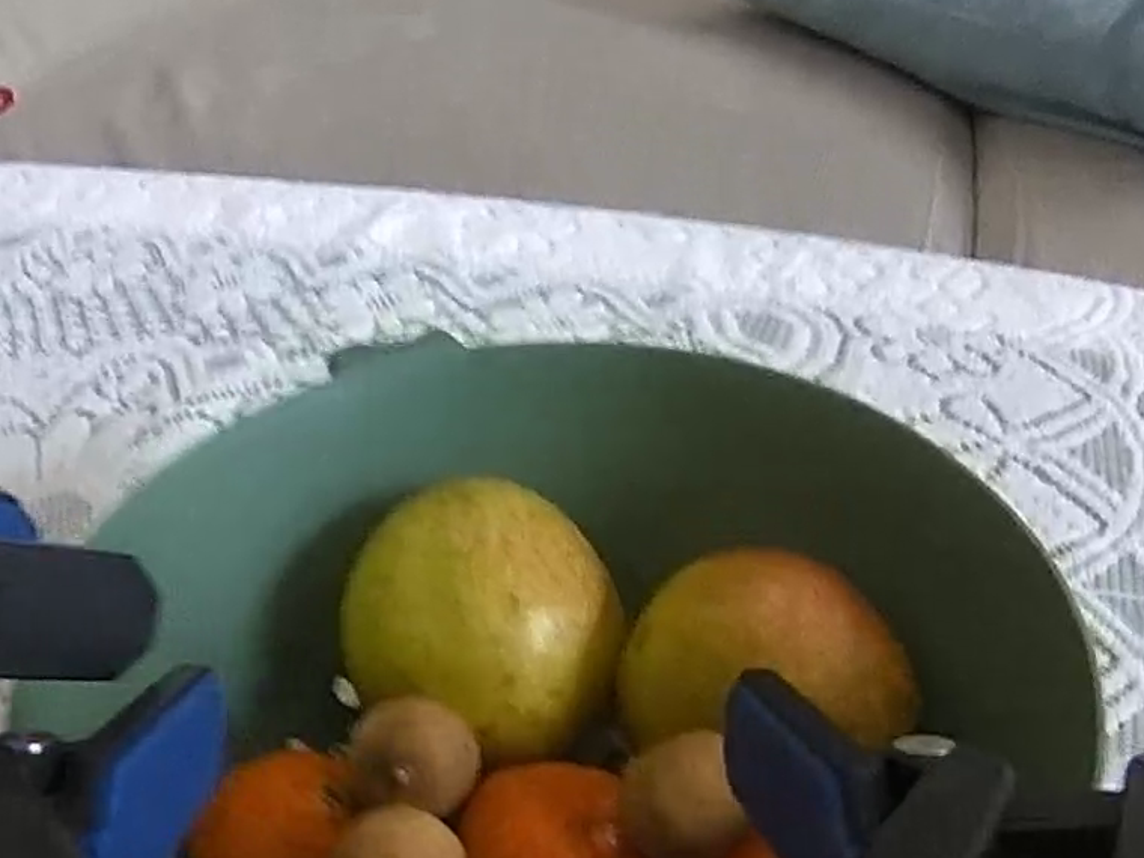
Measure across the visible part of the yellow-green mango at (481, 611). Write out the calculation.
True size ≈ 6.3 cm
Endpoints: (355, 556), (616, 671)
Size in the image = √((616 − 355)² + (671 − 556)²) = 285 px
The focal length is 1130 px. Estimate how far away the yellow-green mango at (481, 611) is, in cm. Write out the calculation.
Distance from the camera = focal length × true size ÷ size in the image = 1130 × 6.3 ÷ 285 = 25.0 cm
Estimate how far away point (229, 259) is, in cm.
52.1
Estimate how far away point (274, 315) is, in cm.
47.0
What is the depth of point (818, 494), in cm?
24.7
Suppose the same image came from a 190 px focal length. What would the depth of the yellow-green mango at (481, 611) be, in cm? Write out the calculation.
Distance from the camera = focal length × true size ÷ size in the image = 190 × 6.3 ÷ 285 = 4.2 cm
